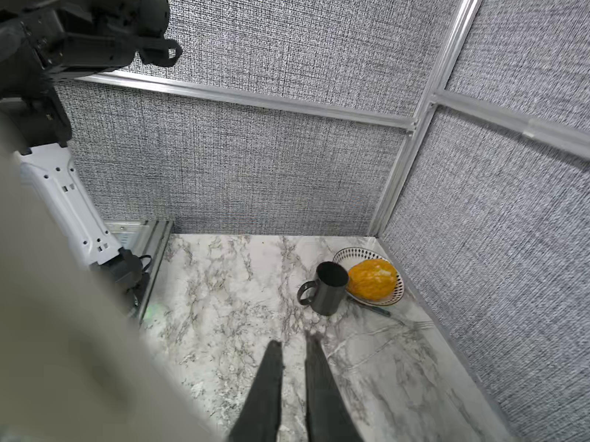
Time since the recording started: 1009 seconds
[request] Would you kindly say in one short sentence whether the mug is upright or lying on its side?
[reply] The mug is standing upright.
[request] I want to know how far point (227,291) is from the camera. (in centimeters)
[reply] 62.5
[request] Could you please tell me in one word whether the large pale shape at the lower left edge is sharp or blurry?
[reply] Blurry
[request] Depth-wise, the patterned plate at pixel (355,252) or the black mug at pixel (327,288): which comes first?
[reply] black mug
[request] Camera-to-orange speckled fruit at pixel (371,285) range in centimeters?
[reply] 64.9
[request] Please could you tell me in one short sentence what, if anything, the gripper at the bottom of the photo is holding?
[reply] The gripper doesn't appear to be holding anything.
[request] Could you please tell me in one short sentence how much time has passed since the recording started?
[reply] 1009 seconds have passed since the recording started.
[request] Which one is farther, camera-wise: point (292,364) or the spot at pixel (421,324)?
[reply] spot at pixel (421,324)
